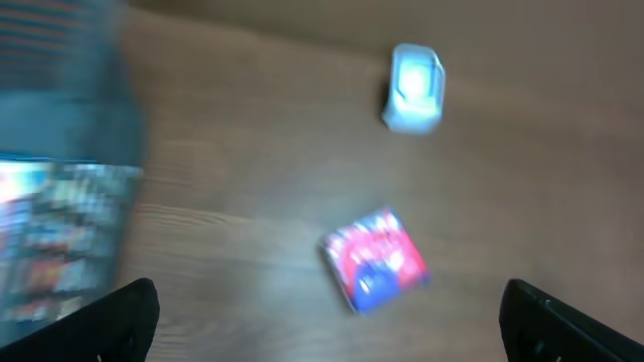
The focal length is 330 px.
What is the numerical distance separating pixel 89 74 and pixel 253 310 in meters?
0.435

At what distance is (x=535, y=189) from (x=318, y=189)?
0.450 meters

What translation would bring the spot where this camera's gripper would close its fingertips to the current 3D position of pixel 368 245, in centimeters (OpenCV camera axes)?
(7.0, 6.4, 40.5)

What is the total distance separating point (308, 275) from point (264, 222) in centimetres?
11.2

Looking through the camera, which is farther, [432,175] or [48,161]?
[432,175]

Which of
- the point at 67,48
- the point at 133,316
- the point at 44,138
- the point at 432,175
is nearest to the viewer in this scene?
the point at 133,316

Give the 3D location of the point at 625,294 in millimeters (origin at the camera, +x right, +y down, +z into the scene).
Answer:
(580, 215, 622)

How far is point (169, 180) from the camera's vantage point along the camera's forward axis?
1.753 ft

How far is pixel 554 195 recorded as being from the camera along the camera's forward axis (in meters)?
0.666

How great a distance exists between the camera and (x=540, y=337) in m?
0.076

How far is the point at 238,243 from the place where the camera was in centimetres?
52.3

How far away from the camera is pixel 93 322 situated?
69 mm

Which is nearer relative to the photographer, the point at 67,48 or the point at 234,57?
the point at 67,48

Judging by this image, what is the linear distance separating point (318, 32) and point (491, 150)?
434mm

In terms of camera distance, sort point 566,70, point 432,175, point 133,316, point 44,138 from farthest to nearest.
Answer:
1. point 566,70
2. point 432,175
3. point 44,138
4. point 133,316

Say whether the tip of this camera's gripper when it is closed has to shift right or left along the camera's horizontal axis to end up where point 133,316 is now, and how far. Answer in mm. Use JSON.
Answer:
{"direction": "left", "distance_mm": 47}

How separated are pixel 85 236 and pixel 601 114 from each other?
1.055 meters

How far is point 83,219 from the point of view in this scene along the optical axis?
43.5cm

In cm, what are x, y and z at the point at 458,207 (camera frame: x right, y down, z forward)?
(25.5, 4.8, 61.6)

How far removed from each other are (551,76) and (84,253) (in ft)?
3.233

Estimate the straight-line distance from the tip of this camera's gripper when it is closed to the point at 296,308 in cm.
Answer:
44.6

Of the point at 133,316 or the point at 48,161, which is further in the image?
the point at 48,161

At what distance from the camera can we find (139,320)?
0.278 ft

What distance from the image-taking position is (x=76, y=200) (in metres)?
0.444

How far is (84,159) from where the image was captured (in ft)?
1.574

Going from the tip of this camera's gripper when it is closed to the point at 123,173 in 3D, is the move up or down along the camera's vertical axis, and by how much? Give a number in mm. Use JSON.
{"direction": "up", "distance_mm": 46}

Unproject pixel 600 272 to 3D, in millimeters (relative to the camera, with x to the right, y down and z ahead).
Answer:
(537, 175, 627)
